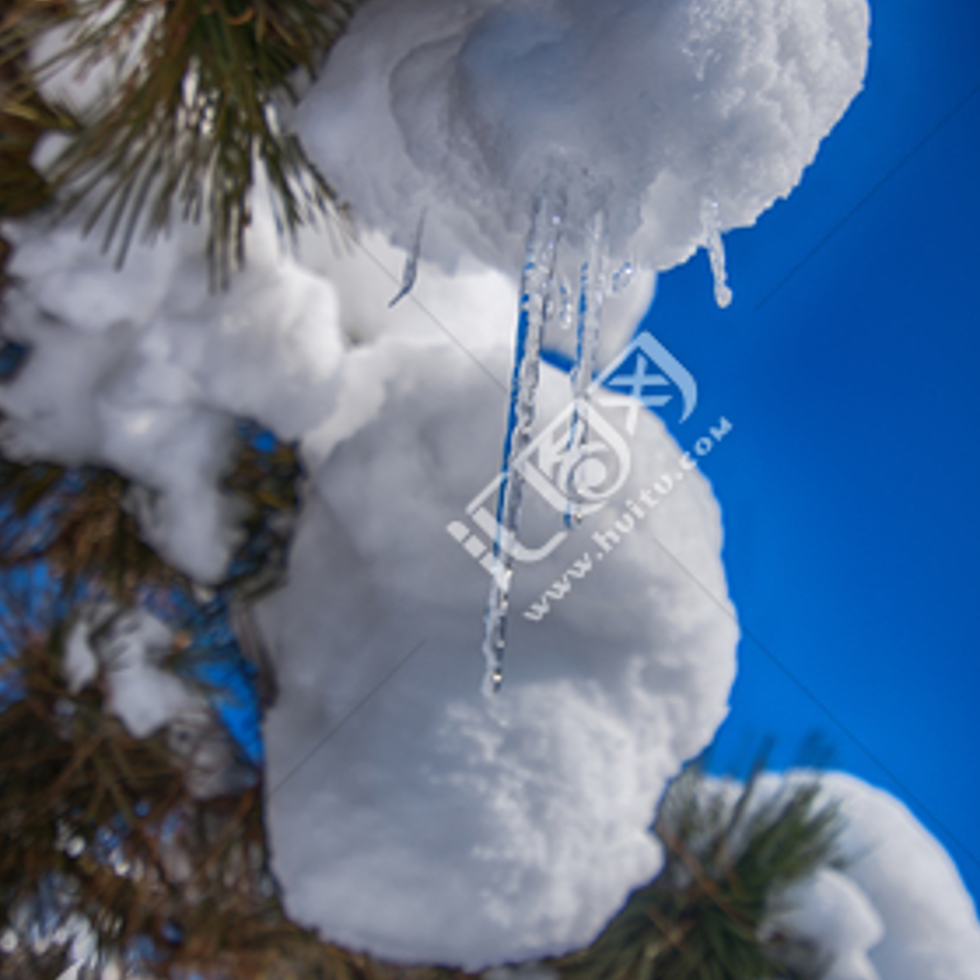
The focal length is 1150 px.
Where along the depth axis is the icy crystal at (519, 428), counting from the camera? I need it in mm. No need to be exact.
323 mm
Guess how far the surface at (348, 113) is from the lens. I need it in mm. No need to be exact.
360 mm
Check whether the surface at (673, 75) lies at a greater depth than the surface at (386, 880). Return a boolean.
false
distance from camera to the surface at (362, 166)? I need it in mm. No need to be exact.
362 mm
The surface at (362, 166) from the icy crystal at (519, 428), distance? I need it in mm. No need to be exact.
106 mm
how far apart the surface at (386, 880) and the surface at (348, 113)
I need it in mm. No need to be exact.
247 mm
